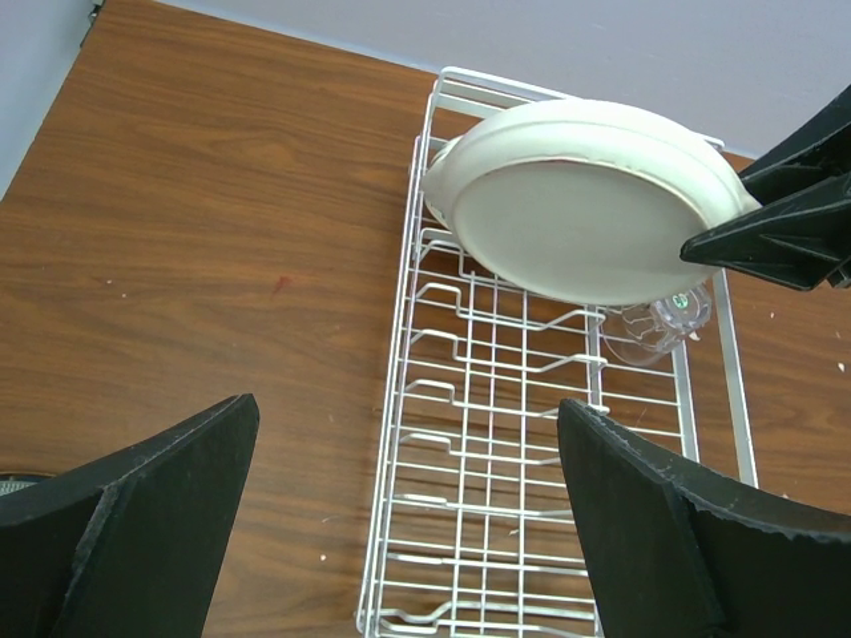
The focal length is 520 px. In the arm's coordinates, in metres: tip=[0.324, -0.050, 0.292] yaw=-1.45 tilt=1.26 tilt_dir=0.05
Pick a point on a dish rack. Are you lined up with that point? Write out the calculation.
Dish rack: pixel (474, 554)
Where the gripper would land, going straight down: (343, 498)
Gap right in the image ~ 0.103 m
Gap up in the image ~ -0.042 m
Image right, in the arm's axes = (cos(yaw), sin(yaw)) = (cos(-1.45), sin(-1.45)) = (0.121, -0.993)
Image up, in the arm's axes = (-sin(yaw), cos(yaw)) = (0.993, 0.121)
Move = gap right * image right + gap up * image up = 0.103 * (0.121, -0.993) + (-0.042) * (0.993, 0.121) = (-0.029, -0.107) m
Goal = tip + move = (0.324, -0.050) + (-0.029, -0.107) = (0.295, -0.157) m
Distance to move = sqrt((-0.029)**2 + (-0.107)**2) = 0.111 m
Lined up (within 0.02 m)? 0.111 >= 0.02, so no
